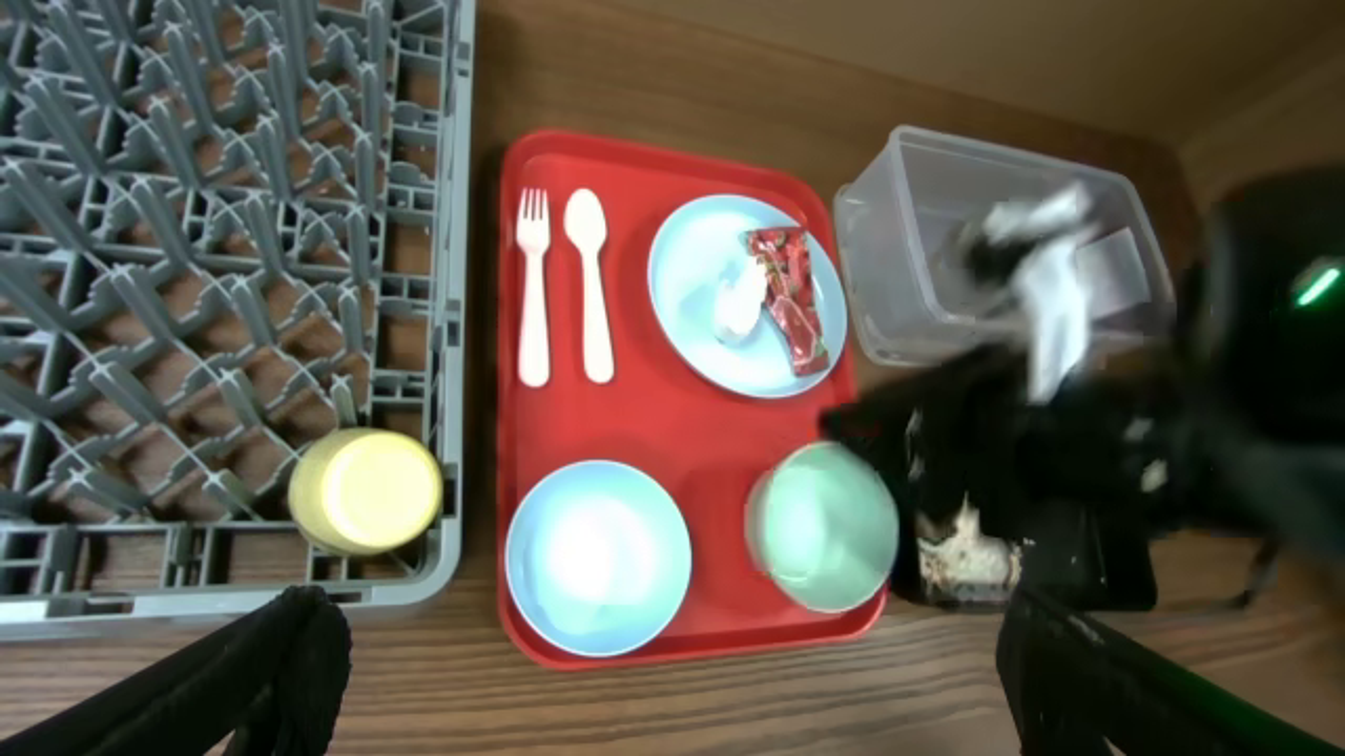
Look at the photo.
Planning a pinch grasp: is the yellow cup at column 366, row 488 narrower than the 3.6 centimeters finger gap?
nope
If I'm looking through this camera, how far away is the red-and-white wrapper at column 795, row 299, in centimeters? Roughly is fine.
It's 58 centimeters away.
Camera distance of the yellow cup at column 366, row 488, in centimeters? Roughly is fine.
The yellow cup at column 366, row 488 sits about 33 centimeters away.
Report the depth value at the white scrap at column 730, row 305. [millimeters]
Approximately 558 millimeters.
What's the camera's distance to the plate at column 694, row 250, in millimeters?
572 millimeters or so.
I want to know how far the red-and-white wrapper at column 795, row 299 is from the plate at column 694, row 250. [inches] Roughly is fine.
4 inches
